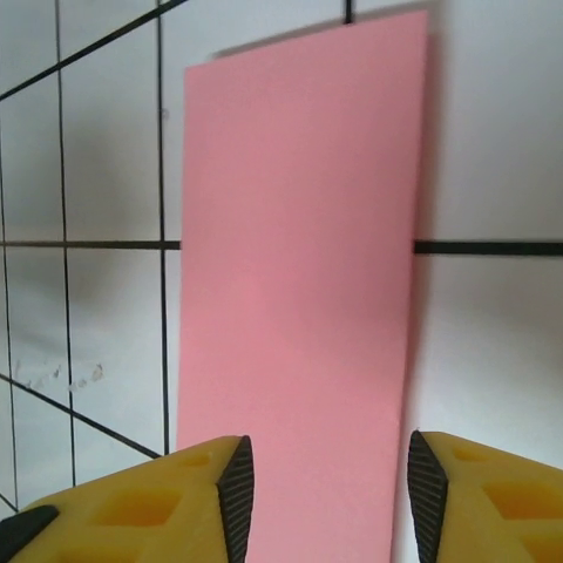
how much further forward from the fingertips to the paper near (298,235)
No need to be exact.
About 8 centimeters.
